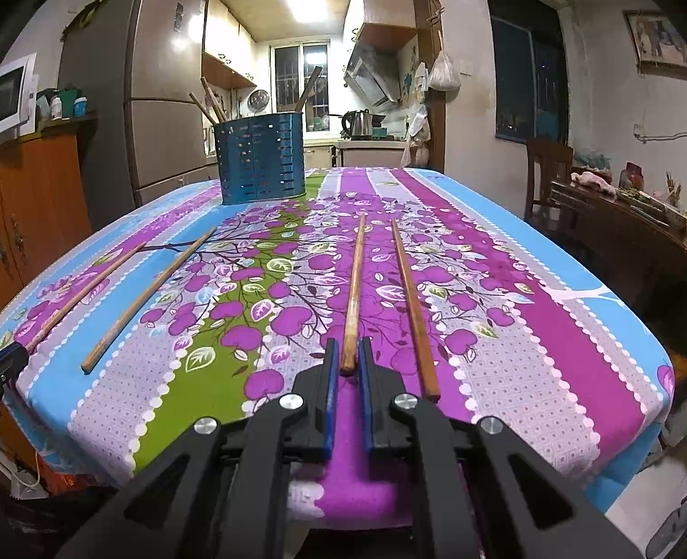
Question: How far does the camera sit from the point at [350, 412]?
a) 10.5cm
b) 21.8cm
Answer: a) 10.5cm

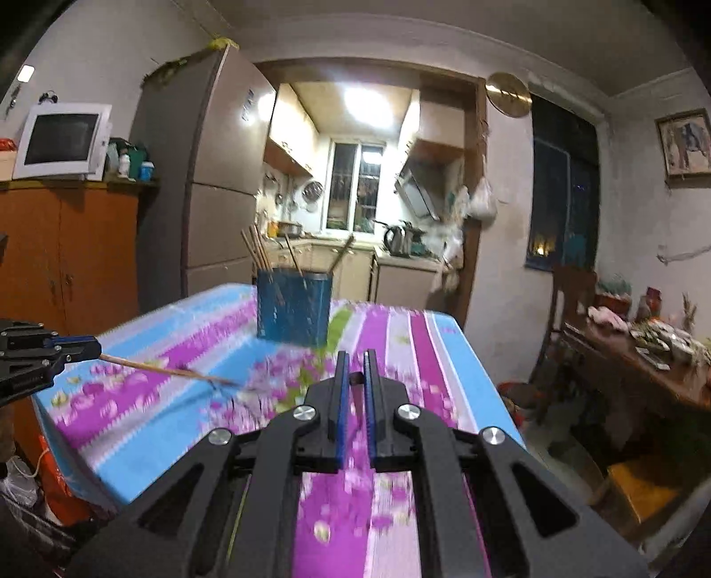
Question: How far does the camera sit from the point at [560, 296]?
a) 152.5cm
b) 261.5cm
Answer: a) 152.5cm

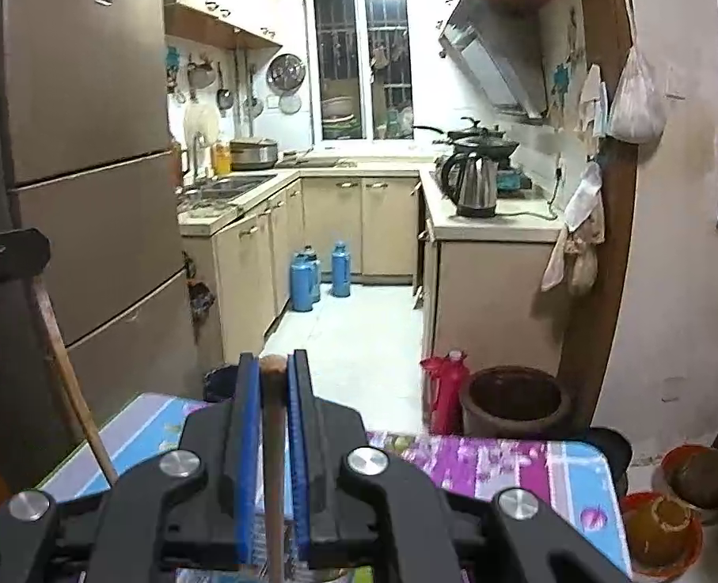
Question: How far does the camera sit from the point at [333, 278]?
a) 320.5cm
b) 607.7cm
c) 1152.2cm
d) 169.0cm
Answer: a) 320.5cm

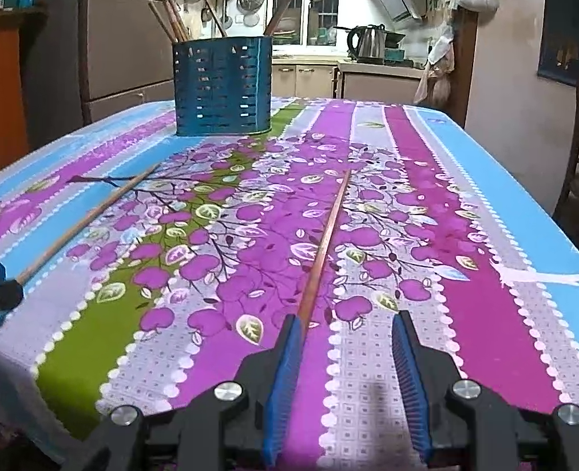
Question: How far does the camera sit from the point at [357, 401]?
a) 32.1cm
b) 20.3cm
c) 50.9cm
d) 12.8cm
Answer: d) 12.8cm

